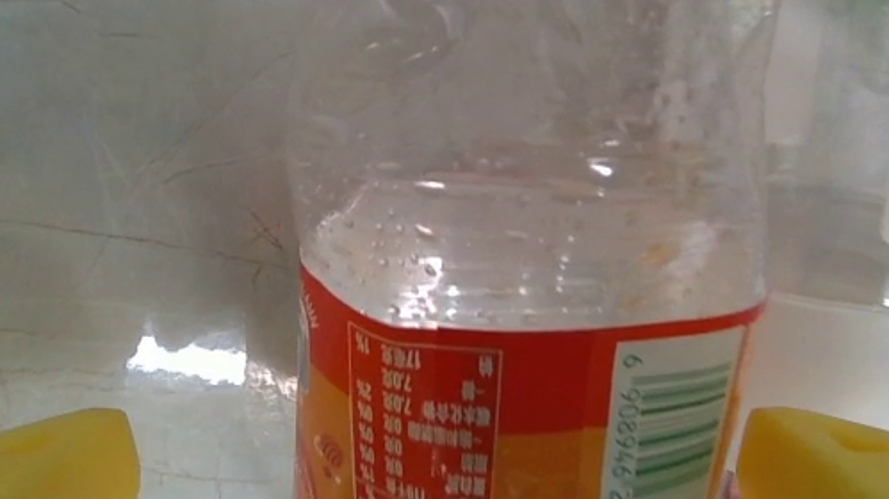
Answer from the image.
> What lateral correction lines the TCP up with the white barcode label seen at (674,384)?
It's 25 millimeters right.
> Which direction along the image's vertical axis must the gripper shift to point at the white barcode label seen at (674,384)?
Up, in the image.
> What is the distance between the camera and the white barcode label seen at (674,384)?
It's about 75 millimeters away.
